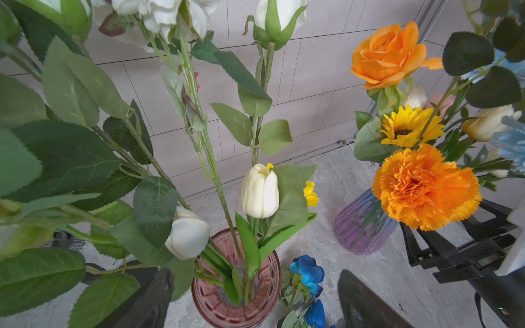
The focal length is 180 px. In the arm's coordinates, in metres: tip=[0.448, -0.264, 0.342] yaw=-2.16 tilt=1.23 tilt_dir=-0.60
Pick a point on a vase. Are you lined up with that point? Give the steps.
Vase: pixel (363, 227)
Going straight down, the gripper lands at: (251, 313)
Error right in the picture ~ 0.225 m
Error up in the picture ~ 0.147 m
Picture right, in the arm's axes = (cos(yaw), sin(yaw)) = (cos(-2.16), sin(-2.16)) = (-0.556, -0.831)
Picture up, in the arm's axes = (-sin(yaw), cos(yaw)) = (0.831, -0.556)
Move = error right * picture right + error up * picture up = 0.225 * (-0.556, -0.831) + 0.147 * (0.831, -0.556) = (-0.003, -0.269) m
Goal = tip + move = (0.448, -0.264) + (-0.003, -0.269) = (0.445, -0.533) m
Distance to move = sqrt((-0.003)**2 + (-0.269)**2) = 0.269 m
Lined up (within 0.02 m)? 0.269 >= 0.02, so no
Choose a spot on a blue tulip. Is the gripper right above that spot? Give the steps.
Blue tulip: pixel (314, 317)
Going straight down, the gripper lands at: (251, 313)
Error right in the picture ~ 0.118 m
Error up in the picture ~ 0.018 m, after correcting for the viewing angle (in raw pixels, the point is below the landing spot)
Picture right, in the arm's axes = (cos(yaw), sin(yaw)) = (cos(-2.16), sin(-2.16)) = (-0.556, -0.831)
Picture up, in the arm's axes = (-sin(yaw), cos(yaw)) = (0.831, -0.556)
Move = error right * picture right + error up * picture up = 0.118 * (-0.556, -0.831) + 0.018 * (0.831, -0.556) = (-0.051, -0.108) m
Goal = tip + move = (0.448, -0.264) + (-0.051, -0.108) = (0.397, -0.372) m
Distance to move = sqrt((-0.051)**2 + (-0.108)**2) = 0.119 m
Lined up (within 0.02 m)? 0.119 >= 0.02, so no
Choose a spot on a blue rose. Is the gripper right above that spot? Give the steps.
Blue rose: pixel (305, 267)
Going straight down, the gripper lands at: (251, 313)
Error right in the picture ~ 0.105 m
Error up in the picture ~ 0.088 m
Picture right, in the arm's axes = (cos(yaw), sin(yaw)) = (cos(-2.16), sin(-2.16)) = (-0.556, -0.831)
Picture up, in the arm's axes = (-sin(yaw), cos(yaw)) = (0.831, -0.556)
Move = error right * picture right + error up * picture up = 0.105 * (-0.556, -0.831) + 0.088 * (0.831, -0.556) = (0.015, -0.136) m
Goal = tip + move = (0.448, -0.264) + (0.015, -0.136) = (0.463, -0.400) m
Distance to move = sqrt(0.015**2 + (-0.136)**2) = 0.137 m
Lined up (within 0.02 m)? 0.137 >= 0.02, so no
